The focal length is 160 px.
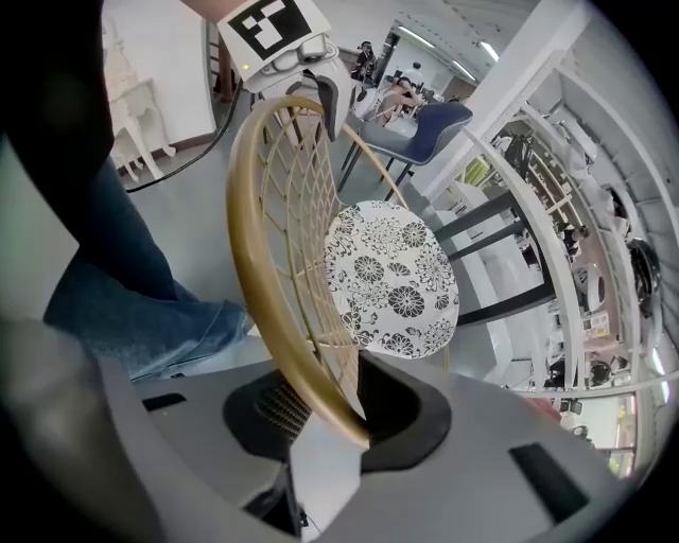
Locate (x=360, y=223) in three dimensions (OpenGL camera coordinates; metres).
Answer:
(0.049, 0.118, -0.367)

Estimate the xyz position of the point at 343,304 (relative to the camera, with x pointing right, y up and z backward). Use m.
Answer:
(0.006, -0.053, -0.262)

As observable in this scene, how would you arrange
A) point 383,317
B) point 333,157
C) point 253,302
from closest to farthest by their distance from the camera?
point 253,302, point 383,317, point 333,157

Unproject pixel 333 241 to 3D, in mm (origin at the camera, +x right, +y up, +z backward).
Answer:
(-13, 69, -342)

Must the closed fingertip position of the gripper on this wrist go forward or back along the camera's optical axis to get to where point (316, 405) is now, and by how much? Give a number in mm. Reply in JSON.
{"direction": "back", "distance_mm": 45}

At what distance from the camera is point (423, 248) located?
41.0 cm

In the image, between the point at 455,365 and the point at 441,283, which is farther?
the point at 455,365

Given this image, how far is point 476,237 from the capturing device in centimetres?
186.3

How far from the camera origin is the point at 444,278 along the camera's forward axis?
0.386 meters

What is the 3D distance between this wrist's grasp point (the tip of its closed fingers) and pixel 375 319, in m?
0.186

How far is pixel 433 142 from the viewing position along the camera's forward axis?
63.0 cm

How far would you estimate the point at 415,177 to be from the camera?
128.9 cm

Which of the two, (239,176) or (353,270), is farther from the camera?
(353,270)

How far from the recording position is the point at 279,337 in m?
0.066

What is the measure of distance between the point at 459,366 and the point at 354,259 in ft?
3.864

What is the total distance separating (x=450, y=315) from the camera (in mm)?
325

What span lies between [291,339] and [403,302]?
306 mm

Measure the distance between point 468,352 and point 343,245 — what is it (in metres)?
1.272

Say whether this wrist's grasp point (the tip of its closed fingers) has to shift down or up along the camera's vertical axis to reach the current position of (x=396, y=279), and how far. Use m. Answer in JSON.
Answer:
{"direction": "up", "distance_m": 0.038}

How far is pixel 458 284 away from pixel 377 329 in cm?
117.1

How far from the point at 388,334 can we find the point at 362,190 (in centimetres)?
116.6

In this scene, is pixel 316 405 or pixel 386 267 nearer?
pixel 316 405

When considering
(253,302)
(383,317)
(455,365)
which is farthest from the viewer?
(455,365)

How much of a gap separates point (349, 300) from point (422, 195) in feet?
4.996

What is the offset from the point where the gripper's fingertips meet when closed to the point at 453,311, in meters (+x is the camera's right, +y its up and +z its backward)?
(0.282, -0.040, -0.227)

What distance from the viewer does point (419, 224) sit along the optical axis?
41.0 cm

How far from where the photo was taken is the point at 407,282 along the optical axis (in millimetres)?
361
